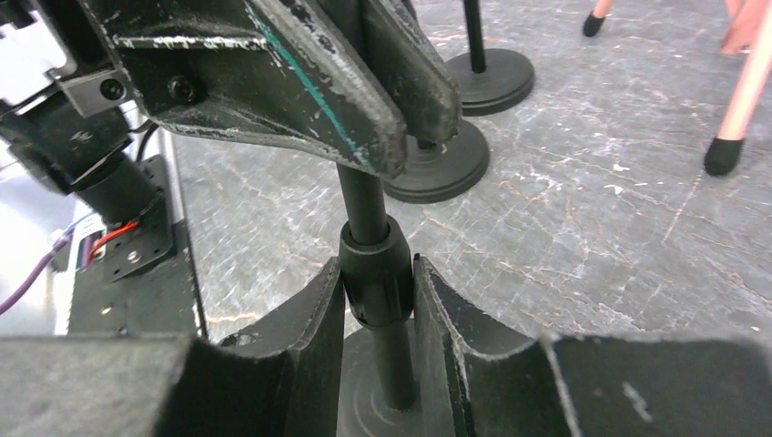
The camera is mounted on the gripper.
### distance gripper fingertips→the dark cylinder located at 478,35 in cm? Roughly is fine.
Looks like 33 cm.

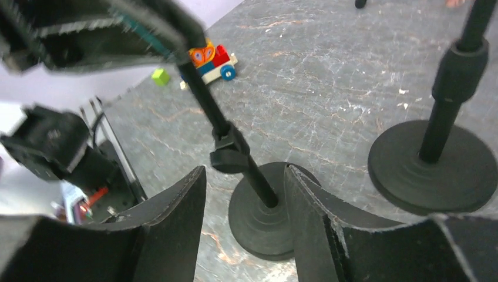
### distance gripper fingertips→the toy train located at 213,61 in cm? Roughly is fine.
Looks like 36 cm.

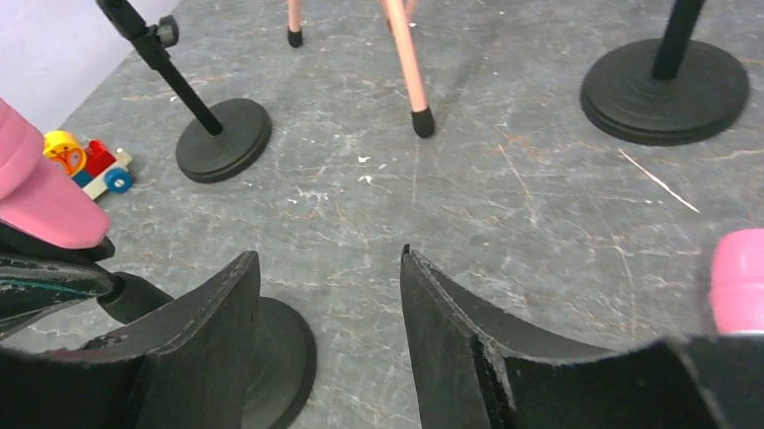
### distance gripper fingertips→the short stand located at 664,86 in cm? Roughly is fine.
Looks like 33 cm.

